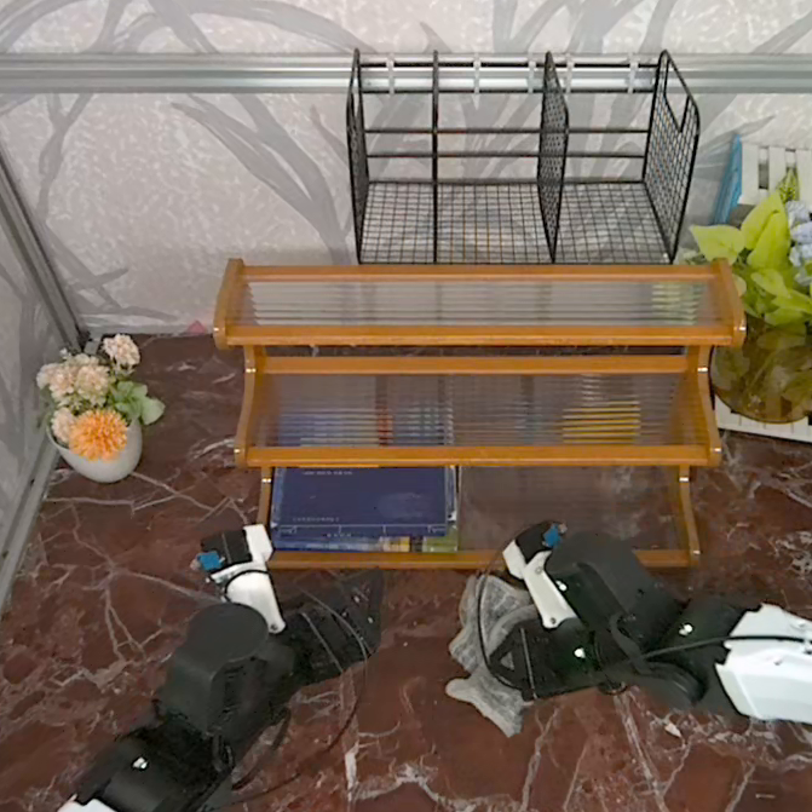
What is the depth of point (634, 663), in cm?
65.0
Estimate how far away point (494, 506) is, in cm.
104.9
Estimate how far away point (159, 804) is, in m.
0.578
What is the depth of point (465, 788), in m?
0.847
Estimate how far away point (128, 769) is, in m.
0.596
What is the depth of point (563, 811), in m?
0.834
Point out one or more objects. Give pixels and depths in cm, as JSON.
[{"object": "green potted plant", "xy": [796, 305], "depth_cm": 92.5}]
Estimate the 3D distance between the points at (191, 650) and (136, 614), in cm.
40.9
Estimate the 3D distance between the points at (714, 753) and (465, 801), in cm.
24.8
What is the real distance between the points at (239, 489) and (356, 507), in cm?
16.5
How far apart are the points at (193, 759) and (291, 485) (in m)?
0.420
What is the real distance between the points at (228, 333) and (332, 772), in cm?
43.2
